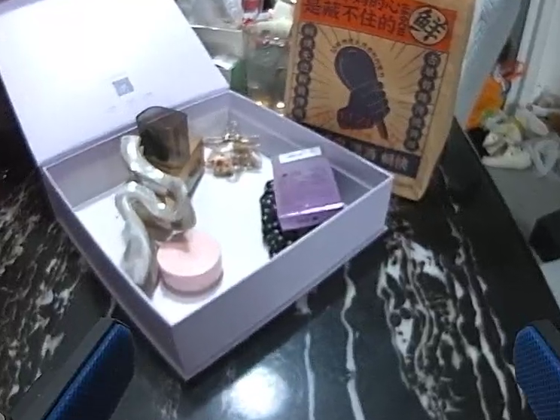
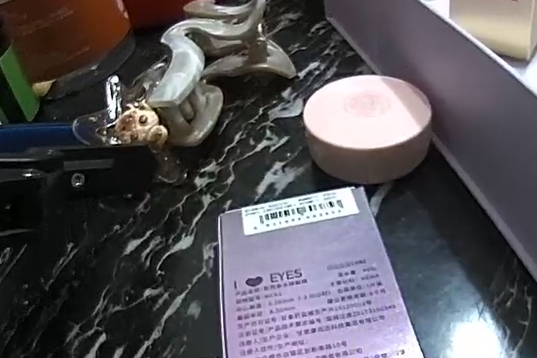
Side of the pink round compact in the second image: right.
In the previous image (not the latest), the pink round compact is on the left.
